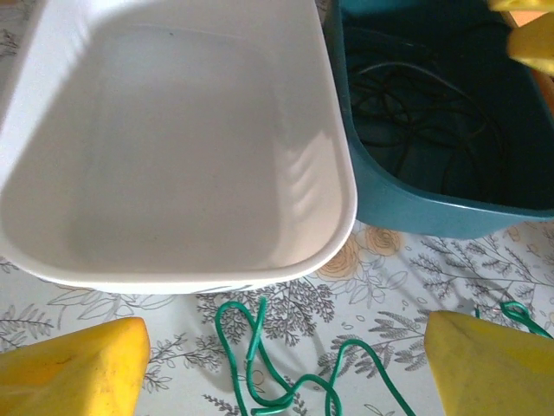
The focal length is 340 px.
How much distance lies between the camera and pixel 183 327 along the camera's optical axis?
182 millimetres

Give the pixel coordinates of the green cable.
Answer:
(253, 347)

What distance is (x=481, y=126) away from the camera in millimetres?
292

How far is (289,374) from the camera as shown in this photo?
18.4cm

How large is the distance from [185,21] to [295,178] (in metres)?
0.165

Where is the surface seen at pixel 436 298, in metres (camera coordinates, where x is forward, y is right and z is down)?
(0.226, 0.106, 0.061)

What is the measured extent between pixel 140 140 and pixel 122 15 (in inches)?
4.37

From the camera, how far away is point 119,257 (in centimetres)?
18.8

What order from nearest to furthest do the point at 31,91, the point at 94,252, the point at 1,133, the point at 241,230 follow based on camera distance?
the point at 1,133, the point at 31,91, the point at 94,252, the point at 241,230

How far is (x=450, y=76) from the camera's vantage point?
33.3cm

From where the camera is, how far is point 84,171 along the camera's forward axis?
0.205 meters

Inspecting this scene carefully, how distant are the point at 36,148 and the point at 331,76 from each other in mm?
165

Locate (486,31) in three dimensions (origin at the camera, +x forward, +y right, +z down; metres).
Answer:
(0.303, 0.187, -0.160)

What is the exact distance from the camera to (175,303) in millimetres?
187

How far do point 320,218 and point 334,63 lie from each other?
102 millimetres

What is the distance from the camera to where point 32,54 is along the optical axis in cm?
16.3

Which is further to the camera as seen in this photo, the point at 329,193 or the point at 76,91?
the point at 76,91

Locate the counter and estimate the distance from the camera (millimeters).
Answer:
(415, 261), 236 millimeters

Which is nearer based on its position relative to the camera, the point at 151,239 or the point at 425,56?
the point at 151,239
